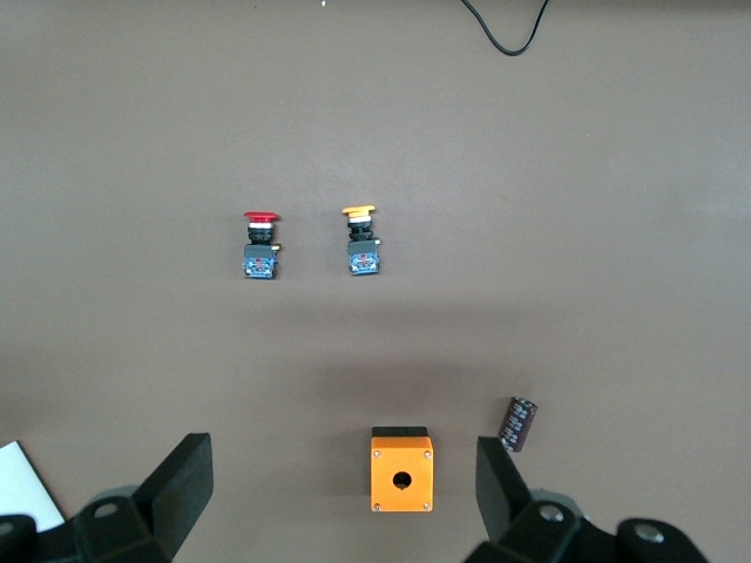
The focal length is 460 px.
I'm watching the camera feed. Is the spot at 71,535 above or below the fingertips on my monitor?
below

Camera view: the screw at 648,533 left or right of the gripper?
right

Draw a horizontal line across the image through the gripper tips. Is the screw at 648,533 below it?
yes

